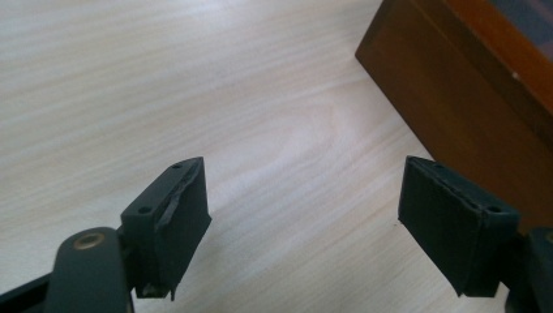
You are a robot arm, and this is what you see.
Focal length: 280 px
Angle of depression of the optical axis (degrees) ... 65
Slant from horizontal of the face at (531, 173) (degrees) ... 90
